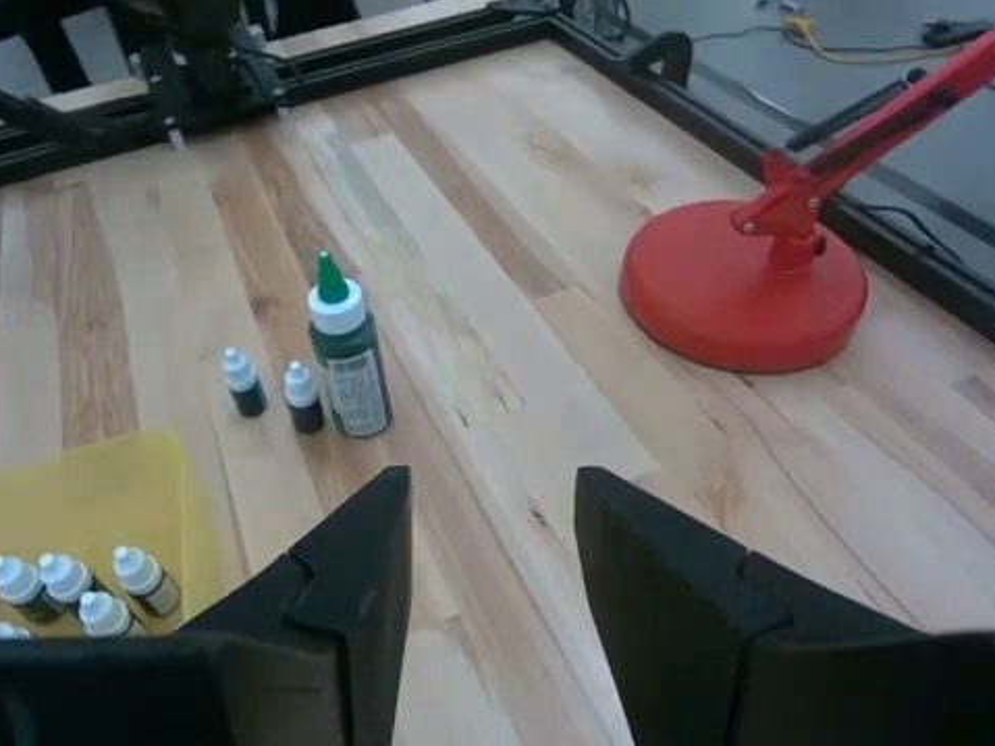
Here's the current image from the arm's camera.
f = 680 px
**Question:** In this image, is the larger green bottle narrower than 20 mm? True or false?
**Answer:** false

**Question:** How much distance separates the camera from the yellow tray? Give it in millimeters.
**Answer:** 333

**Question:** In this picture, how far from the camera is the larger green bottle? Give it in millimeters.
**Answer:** 333

